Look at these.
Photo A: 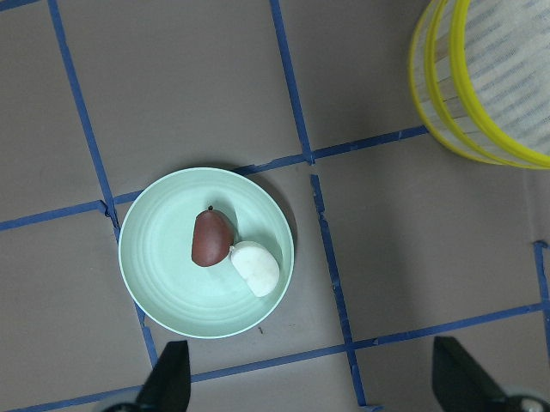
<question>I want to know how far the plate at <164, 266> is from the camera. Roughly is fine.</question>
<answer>48 centimeters.</answer>
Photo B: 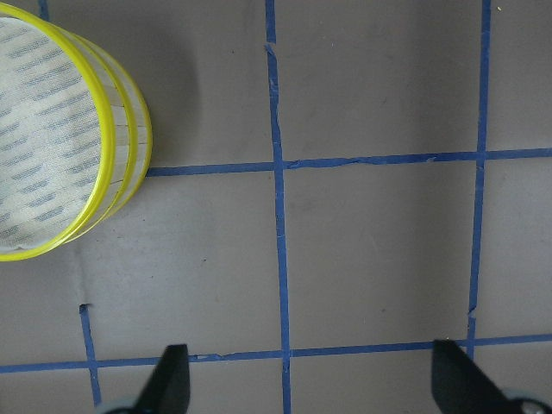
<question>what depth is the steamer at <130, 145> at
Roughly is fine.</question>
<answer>37 centimeters.</answer>
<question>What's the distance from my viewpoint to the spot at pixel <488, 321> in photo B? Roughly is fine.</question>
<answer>50 centimeters.</answer>
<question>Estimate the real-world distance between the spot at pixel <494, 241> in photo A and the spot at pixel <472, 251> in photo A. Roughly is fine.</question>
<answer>3 centimeters.</answer>
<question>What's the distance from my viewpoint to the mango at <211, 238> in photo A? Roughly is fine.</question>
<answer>43 centimeters.</answer>
